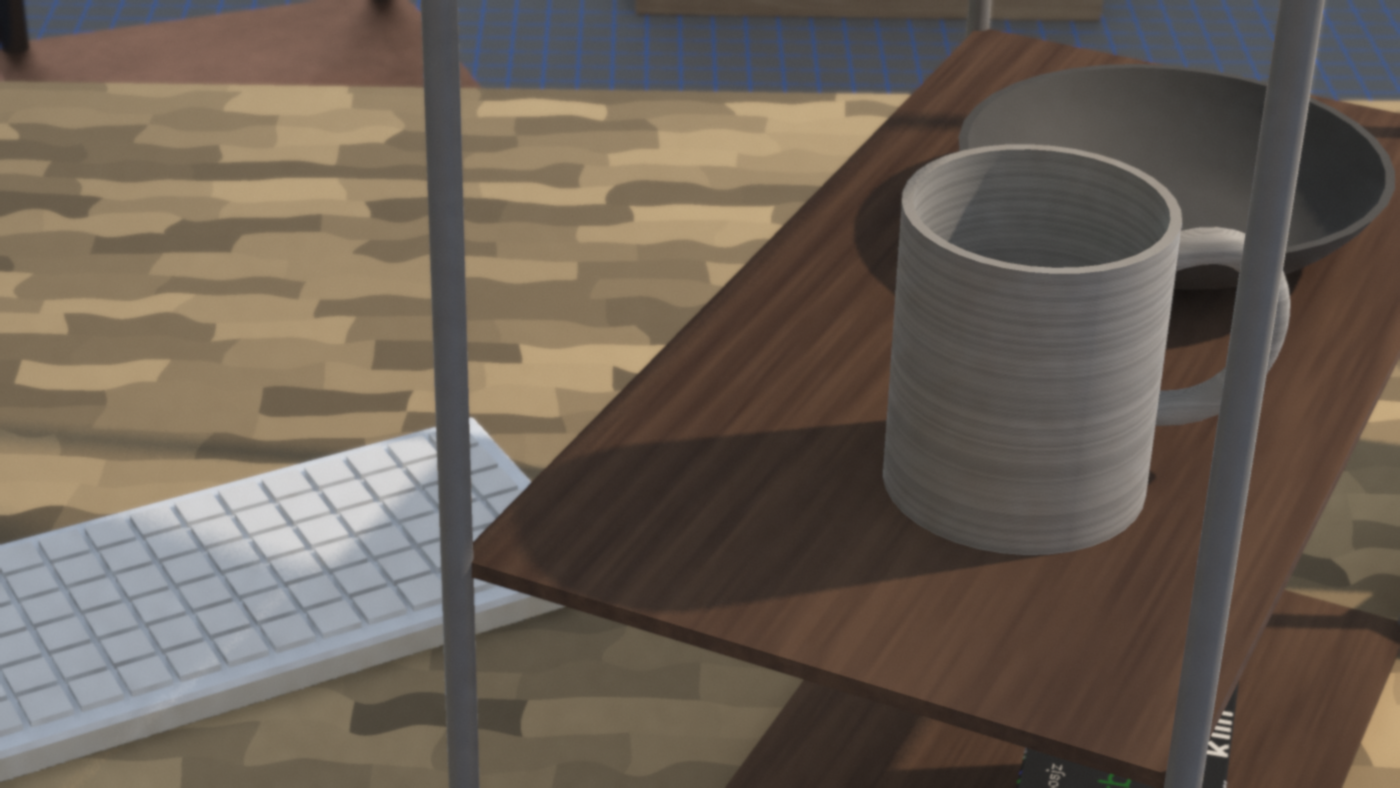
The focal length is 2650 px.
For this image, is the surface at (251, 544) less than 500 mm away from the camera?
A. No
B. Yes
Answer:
A
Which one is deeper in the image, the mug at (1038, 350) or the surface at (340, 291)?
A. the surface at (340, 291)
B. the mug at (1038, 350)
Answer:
A
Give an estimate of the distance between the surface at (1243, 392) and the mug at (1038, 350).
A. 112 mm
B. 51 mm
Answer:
A
